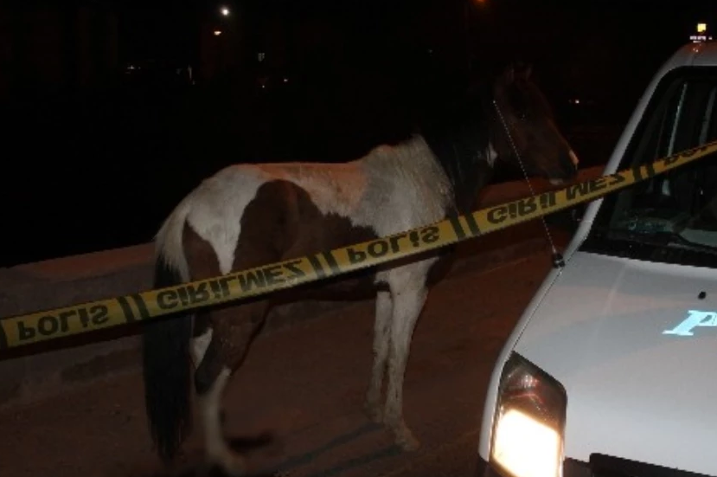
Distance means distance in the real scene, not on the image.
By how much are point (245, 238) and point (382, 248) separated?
85 centimetres

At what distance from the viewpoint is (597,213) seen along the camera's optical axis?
378 centimetres

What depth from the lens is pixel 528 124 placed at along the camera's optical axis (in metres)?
5.45

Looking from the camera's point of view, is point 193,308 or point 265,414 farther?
point 265,414

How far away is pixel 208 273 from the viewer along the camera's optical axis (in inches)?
186

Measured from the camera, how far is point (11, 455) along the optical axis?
16.7 feet

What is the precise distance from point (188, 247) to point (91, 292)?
60.9 inches

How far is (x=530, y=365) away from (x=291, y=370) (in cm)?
390

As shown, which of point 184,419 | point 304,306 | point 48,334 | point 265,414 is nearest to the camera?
point 48,334

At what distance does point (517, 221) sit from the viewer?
13.4 feet

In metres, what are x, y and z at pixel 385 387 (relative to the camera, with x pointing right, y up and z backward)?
(0.18, -0.99, -6.06)

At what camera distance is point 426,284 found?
537 centimetres

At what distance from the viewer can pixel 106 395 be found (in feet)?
19.6

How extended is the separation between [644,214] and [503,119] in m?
1.83

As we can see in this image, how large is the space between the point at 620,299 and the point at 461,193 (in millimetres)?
2527

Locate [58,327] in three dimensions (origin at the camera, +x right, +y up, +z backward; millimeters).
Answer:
(-1182, -353, -3681)

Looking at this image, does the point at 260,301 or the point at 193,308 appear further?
the point at 260,301

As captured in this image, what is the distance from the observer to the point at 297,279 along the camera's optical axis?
4.04m

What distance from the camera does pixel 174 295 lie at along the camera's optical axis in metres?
3.95

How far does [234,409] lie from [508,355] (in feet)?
10.6

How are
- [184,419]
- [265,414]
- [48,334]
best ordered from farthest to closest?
[265,414]
[184,419]
[48,334]

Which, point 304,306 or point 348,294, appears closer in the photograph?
point 348,294

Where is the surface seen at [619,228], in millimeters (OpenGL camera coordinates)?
(1049, 39, -3656)
